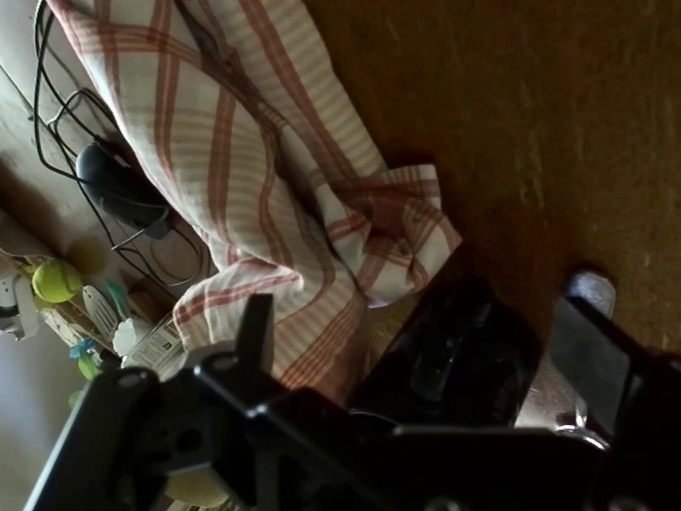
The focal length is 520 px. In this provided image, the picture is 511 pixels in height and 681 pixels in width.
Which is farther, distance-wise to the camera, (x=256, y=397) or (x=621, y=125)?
(x=621, y=125)

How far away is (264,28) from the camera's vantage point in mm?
233

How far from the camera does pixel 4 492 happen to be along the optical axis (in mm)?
1869

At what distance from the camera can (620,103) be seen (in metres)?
0.20

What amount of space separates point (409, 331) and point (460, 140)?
112 mm

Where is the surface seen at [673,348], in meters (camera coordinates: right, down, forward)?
(0.156, 0.044, 0.254)

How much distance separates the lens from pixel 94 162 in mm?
438

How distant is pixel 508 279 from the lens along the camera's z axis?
0.28m

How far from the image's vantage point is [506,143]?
232 millimetres

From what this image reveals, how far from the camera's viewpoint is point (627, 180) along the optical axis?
0.21 meters

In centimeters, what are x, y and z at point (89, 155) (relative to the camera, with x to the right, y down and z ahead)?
(-21.8, -8.6, 44.0)

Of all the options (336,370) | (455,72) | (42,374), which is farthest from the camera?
(42,374)

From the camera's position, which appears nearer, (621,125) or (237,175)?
(621,125)

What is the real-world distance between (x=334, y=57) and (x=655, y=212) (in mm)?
155

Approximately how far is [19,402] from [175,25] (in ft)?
7.16

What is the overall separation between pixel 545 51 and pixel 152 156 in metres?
0.17

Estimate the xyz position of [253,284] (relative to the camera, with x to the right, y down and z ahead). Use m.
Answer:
(-0.044, 0.014, 0.258)

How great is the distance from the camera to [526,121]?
220 mm

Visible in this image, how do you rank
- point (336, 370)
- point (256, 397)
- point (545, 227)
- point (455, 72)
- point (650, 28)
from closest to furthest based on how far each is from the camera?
point (256, 397) → point (650, 28) → point (455, 72) → point (545, 227) → point (336, 370)

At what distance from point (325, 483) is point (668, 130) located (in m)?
0.18

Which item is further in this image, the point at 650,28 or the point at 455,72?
the point at 455,72

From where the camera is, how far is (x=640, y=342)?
0.26 m

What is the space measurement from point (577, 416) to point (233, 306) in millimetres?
220
